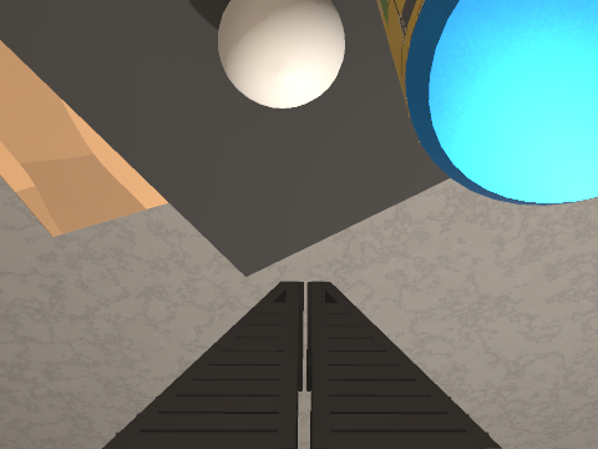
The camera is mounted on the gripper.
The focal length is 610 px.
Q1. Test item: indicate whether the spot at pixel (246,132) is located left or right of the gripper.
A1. left

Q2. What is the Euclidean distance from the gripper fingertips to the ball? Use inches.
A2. 3.0 inches

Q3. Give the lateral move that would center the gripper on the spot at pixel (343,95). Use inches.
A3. 0.6 inches to the right

